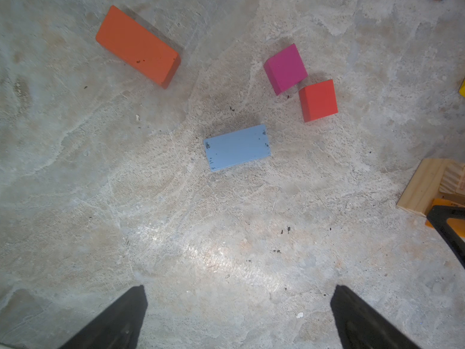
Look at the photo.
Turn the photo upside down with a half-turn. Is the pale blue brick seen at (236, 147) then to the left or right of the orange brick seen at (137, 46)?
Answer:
left
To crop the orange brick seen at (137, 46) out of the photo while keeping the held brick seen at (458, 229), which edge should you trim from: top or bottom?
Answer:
top
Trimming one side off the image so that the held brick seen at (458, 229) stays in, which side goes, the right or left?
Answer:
left
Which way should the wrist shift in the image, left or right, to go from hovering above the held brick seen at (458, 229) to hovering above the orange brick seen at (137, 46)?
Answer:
left
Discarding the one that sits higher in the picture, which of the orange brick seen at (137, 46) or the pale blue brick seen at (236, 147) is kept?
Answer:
the pale blue brick
